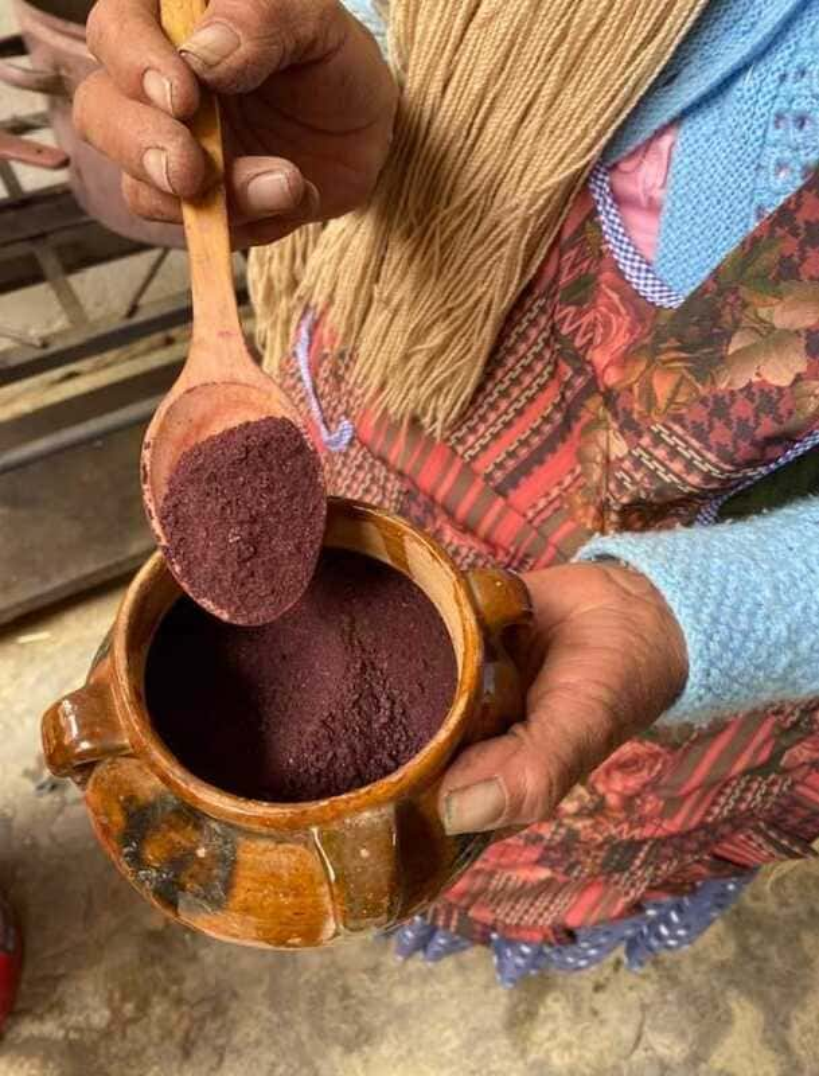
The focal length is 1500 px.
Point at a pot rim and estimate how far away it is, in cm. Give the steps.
Position in the image: (308, 809)
Edges: (128, 731), (480, 679)
Apparent span = √((480 − 128)² + (731 − 679)²) = 356 px
Actual span ≈ 11.7 cm
Distance = focal length × actual span / apparent span = 1500 × 11.7 / 356 = 49.3 cm
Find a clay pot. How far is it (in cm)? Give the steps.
Position in the image: (289, 842)
Edges: (108, 850), (515, 669)
Apparent span = √((515 − 108)² + (850 − 669)²) = 445 px
Actual span ≈ 15.3 cm
Distance = focal length × actual span / apparent span = 1500 × 15.3 / 445 = 51.6 cm
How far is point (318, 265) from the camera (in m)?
0.71
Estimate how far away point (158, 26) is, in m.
0.56
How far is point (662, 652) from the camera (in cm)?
57.1
